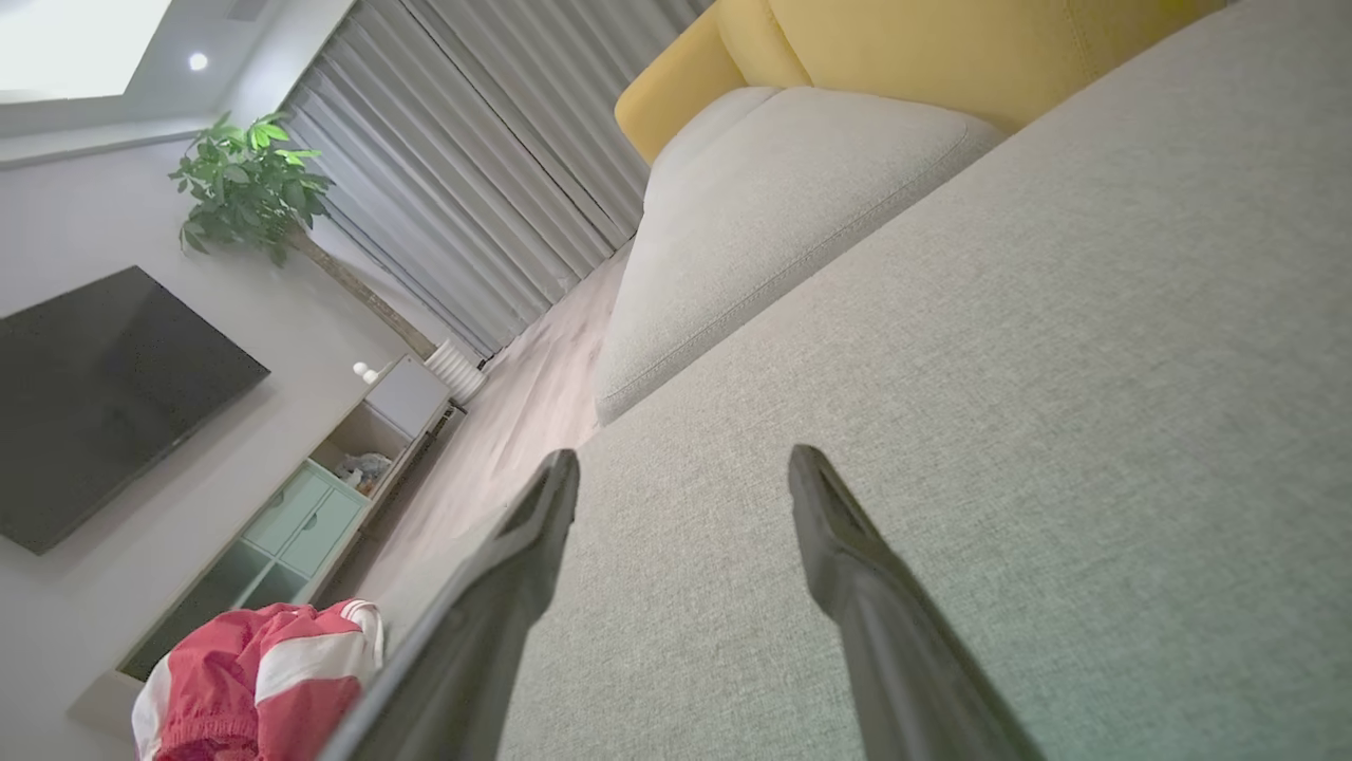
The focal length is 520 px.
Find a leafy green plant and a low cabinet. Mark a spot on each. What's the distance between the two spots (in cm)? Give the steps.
Leafy green plant: pixel (248, 180), depth: about 261.1 cm
Low cabinet: pixel (306, 519), depth: about 205.4 cm
Gap in the image plane: about 179.9 cm
Depth gap = 261.1 - 205.4 = 55.7 cm
Distance = sqrt(gap in the image plane^2 + depth gap^2) = sqrt(179.9^2 + 55.7^2) = 188.3 cm
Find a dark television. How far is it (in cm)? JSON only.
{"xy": [95, 401], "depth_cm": 188.6}
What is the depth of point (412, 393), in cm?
284.8
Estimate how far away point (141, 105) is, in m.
2.677
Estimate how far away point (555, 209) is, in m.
3.517
